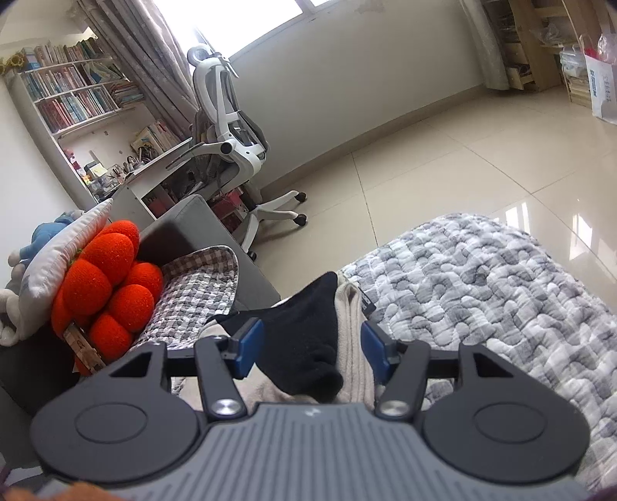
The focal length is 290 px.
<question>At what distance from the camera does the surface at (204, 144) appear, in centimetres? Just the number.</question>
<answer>120.4</answer>
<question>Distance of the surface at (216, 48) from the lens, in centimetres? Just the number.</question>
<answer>168.2</answer>
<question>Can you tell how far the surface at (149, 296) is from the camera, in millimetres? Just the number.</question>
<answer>617</answer>
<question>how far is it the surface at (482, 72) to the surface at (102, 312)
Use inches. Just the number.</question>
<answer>100.6</answer>
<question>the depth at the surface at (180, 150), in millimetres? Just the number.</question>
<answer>1506</answer>
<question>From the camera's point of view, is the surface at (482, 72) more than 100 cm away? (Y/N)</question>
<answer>Y.</answer>
